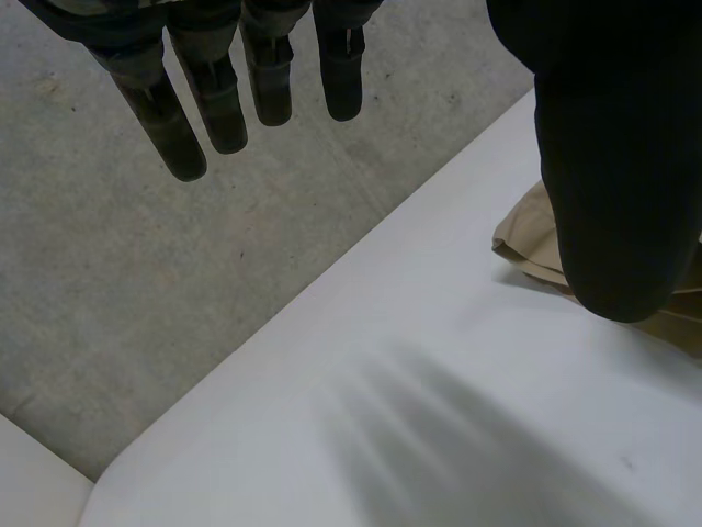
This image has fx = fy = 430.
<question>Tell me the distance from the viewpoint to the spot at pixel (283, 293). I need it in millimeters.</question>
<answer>648 mm</answer>
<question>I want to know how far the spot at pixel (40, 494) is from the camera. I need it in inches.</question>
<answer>19.2 in</answer>
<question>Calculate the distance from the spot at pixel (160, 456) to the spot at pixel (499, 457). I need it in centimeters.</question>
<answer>42.5 cm</answer>
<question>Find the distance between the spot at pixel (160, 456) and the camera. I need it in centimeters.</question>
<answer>49.5 cm</answer>
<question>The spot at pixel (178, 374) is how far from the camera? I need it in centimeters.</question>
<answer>61.3 cm</answer>
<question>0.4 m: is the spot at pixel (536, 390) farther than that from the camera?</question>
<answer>No</answer>
